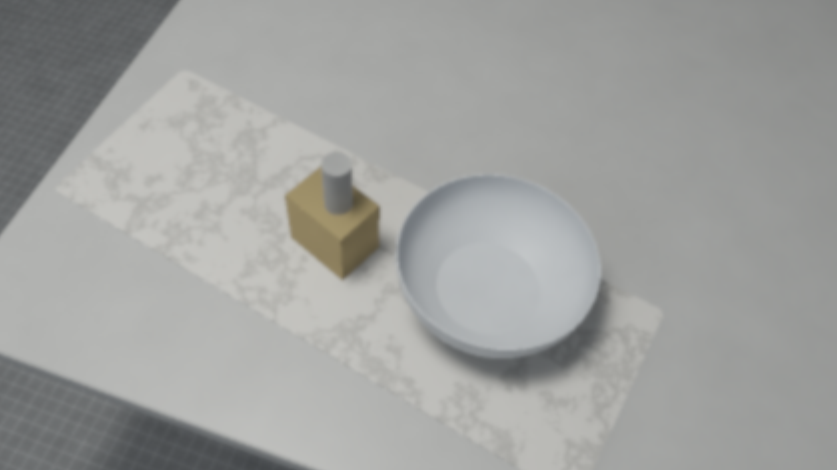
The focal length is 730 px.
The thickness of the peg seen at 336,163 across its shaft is 1.1 inches.
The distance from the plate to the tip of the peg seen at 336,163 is 2.4 inches.
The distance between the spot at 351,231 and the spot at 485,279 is 6.0 inches.
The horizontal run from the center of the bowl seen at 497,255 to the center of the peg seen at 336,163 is 6.3 inches.
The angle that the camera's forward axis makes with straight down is 33 degrees.
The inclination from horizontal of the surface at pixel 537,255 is 32 degrees.
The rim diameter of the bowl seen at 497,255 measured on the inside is 7.4 inches.
